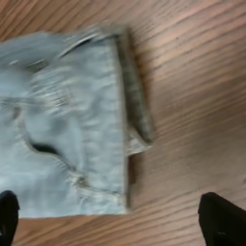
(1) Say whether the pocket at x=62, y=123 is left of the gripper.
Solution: Yes
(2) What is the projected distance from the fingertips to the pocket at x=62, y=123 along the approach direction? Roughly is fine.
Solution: 15 centimeters
